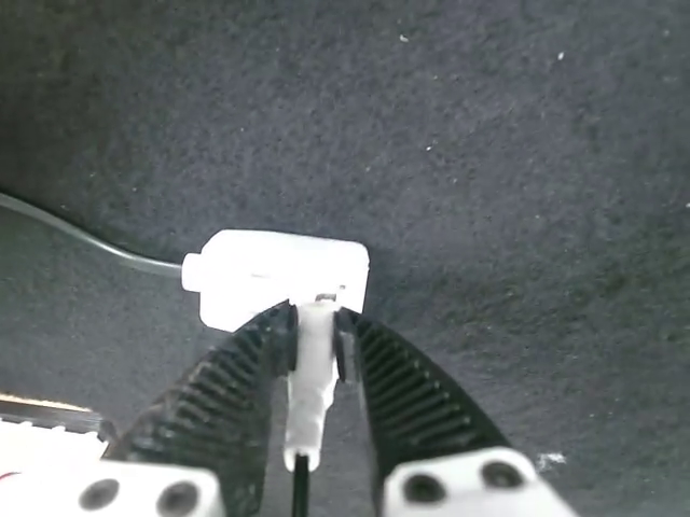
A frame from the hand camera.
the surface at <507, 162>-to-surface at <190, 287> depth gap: 27 mm.
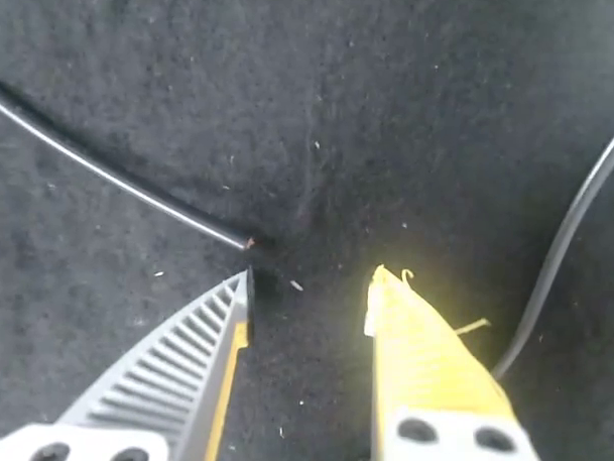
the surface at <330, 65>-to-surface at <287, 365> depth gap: 21 mm.
